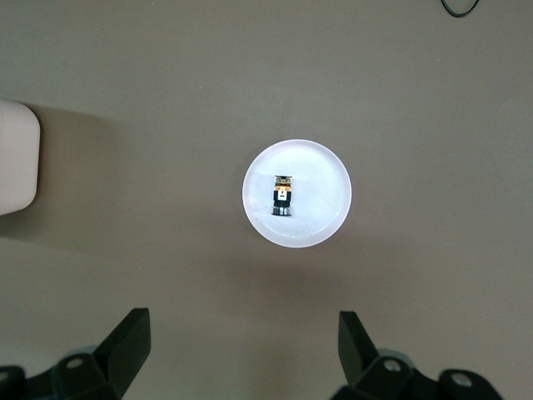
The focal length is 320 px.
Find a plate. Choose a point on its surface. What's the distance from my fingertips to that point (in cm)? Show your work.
Where the fingertips would meet: at (247, 318), depth ≈ 16.4 cm
Plate: at (321, 187), depth ≈ 55.1 cm
Ahead = object depth − fingertip depth = 55.1 − 16.4 = 38.7 cm
Right of the fingertips ≈ 10.0 cm
Down from the fingertips ≈ -8.4 cm
Straight-line distance = √(ahead² + right² + down²) = √(38.7² + 10.0² + (-8.4)²) = 40.8 cm
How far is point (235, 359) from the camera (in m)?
0.614
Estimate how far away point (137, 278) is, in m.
0.608
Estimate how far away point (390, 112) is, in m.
0.534
